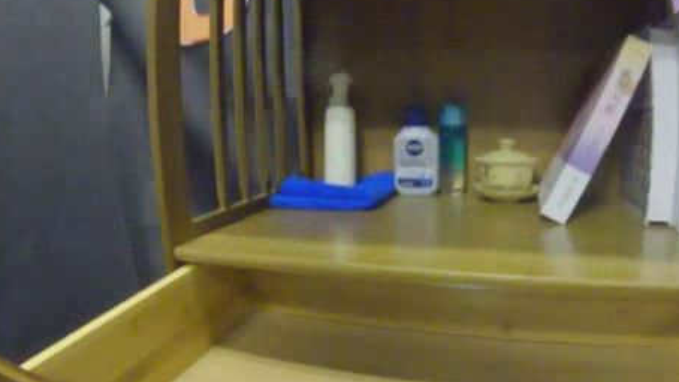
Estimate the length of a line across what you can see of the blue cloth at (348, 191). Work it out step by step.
Physical span ≈ 15.6 cm
Edges: (274, 194), (393, 190)
Apparent span = sqrt((393 - 274)^2 + (194 - 190)^2) = 119 px
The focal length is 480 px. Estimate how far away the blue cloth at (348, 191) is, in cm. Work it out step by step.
Distance = focal length * physical span / apparent span = 480 * 15.6 / 119 = 62.9 cm
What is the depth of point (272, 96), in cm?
63.0
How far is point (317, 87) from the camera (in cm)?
70.7
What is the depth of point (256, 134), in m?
0.601
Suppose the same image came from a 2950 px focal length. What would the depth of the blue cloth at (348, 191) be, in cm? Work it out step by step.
Distance = focal length * physical span / apparent span = 2950 * 15.6 / 119 = 386.7 cm
